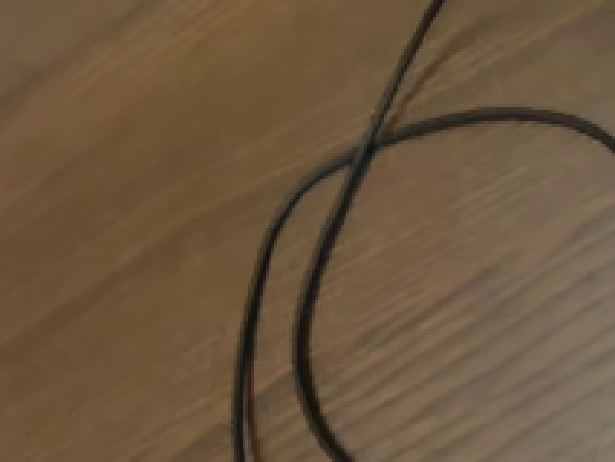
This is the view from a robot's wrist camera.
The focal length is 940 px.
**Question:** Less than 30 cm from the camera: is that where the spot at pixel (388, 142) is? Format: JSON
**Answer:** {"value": false}

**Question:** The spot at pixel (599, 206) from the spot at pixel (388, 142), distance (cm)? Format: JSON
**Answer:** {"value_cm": 11.3}

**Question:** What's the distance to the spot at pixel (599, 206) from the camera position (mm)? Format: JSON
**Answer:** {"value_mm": 367}

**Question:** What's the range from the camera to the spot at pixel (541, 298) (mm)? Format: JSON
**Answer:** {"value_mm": 371}

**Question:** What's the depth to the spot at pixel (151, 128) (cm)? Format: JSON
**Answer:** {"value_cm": 54.4}

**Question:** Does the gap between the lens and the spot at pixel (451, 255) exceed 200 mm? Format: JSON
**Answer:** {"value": true}

